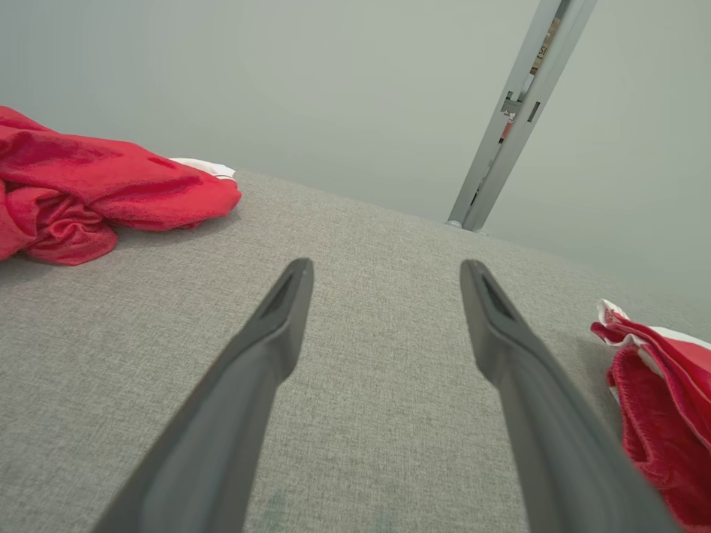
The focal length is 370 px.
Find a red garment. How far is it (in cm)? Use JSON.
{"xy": [10, 186], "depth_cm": 20.9}
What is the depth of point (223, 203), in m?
0.293
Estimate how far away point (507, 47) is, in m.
0.578
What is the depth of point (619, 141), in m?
0.648
